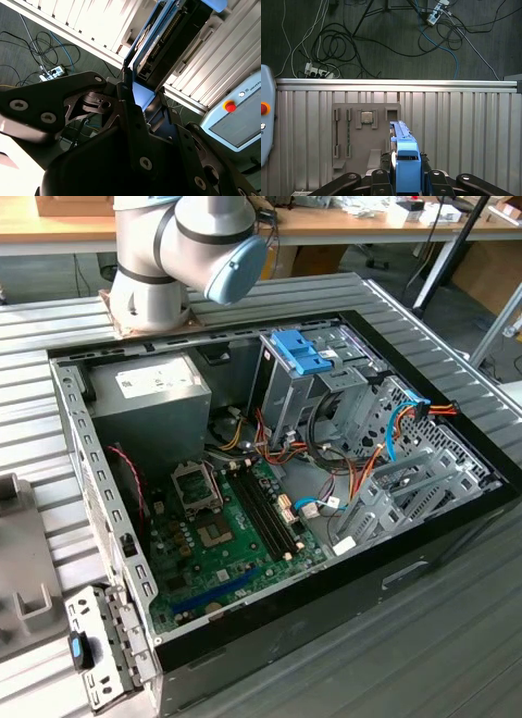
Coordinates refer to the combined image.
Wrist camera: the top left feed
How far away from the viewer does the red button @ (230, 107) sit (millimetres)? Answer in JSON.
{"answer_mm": 490}
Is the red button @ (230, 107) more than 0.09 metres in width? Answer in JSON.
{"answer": false}
